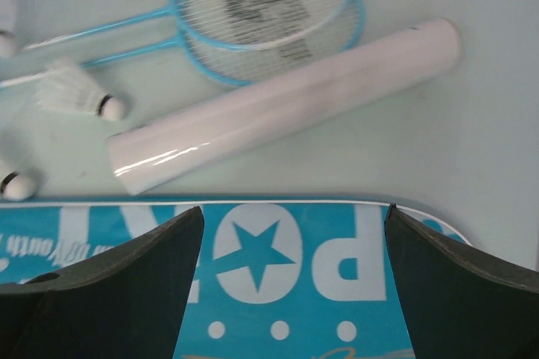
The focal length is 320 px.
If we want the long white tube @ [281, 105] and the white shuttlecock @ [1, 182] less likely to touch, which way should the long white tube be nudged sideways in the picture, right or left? right
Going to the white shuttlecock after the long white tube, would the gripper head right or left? left
